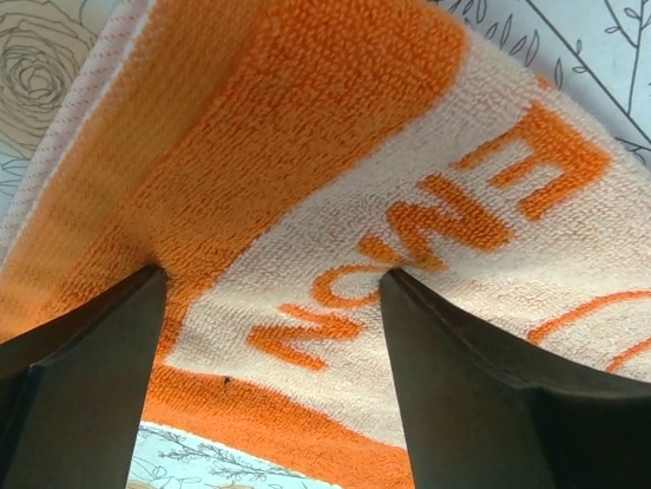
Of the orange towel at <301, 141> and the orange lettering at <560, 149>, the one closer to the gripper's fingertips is the orange towel.
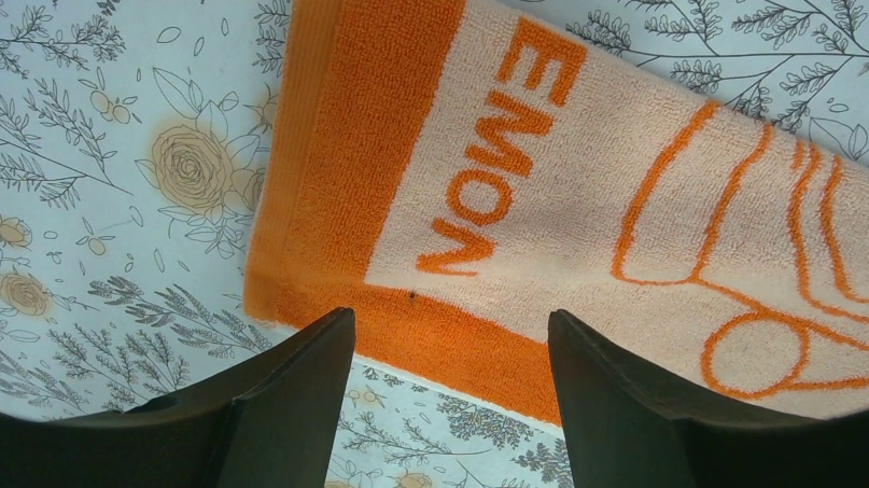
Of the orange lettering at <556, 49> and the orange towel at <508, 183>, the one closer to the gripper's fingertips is the orange towel.
